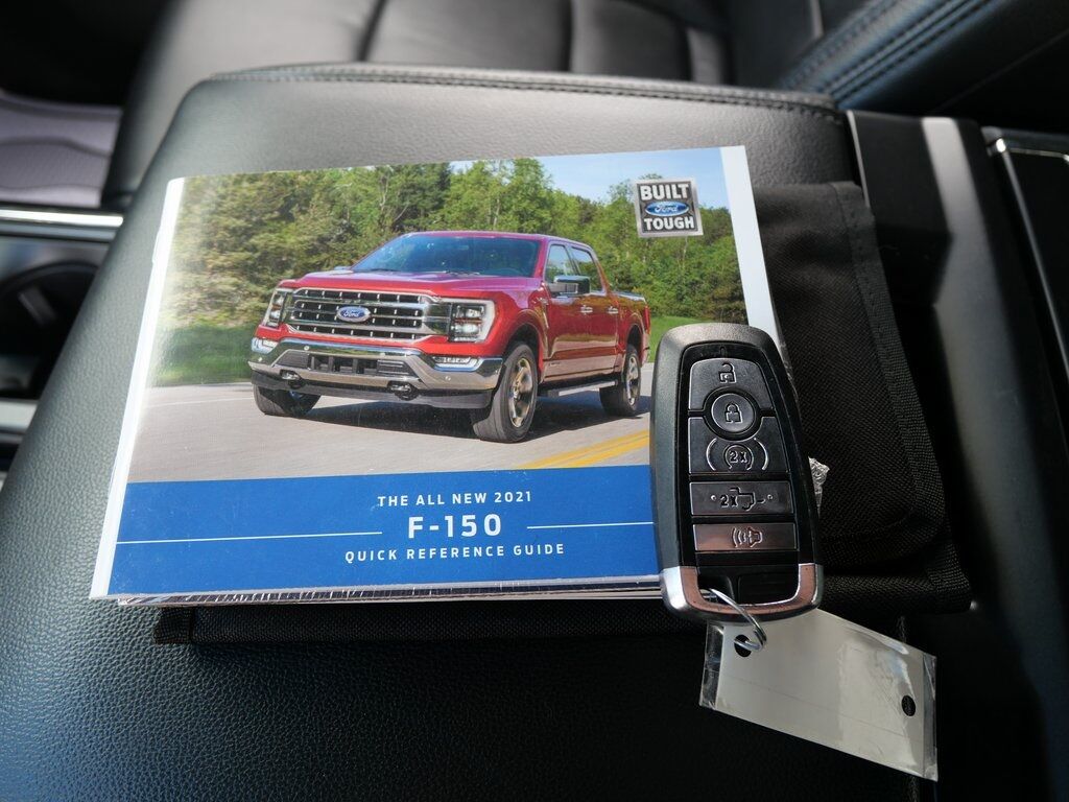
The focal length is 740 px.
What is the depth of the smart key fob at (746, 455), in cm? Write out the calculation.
Opposite edges: (719, 322), (744, 620)
Real size ≈ 8.2 cm
Size in pixels = √((744 − 719)² + (620 − 322)²) = 299 px
Depth = focal length × real size ÷ size in pixels = 740 × 8.2 ÷ 299 = 20.3 cm
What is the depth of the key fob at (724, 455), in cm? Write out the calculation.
Opposite edges: (722, 323), (743, 620)
Real size ≈ 8.1 cm
Size in pixels = √((743 − 722)² + (620 − 323)²) = 298 px
Depth = focal length × real size ÷ size in pixels = 740 × 8.1 ÷ 298 = 20.1 cm
